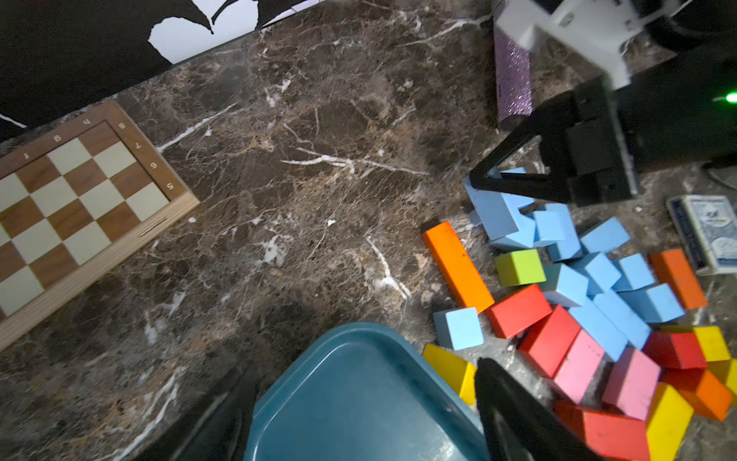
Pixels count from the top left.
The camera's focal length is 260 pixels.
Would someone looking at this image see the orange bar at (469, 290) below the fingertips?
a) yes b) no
b
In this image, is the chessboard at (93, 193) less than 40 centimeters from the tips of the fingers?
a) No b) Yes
b
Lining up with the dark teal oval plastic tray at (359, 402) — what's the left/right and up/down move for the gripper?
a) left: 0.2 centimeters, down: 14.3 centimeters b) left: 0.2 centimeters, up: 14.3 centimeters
a
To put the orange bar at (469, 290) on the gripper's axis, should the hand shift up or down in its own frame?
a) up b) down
b
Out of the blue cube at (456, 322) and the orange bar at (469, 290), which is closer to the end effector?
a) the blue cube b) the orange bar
a
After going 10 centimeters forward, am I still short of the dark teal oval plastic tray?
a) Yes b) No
b
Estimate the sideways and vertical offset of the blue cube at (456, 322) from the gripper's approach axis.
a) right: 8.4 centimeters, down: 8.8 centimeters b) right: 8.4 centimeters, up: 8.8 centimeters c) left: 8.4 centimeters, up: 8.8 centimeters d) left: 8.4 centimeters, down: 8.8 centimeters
a
